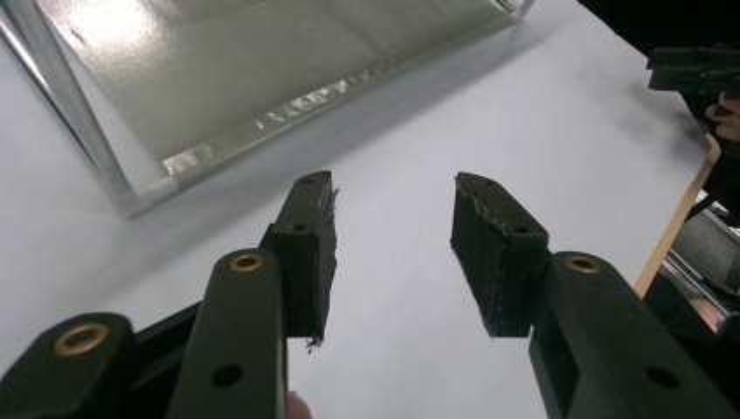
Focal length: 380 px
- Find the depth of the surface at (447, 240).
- 295 millimetres
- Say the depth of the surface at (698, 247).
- 1352 millimetres
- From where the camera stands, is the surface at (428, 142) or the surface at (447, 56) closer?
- The surface at (428, 142)
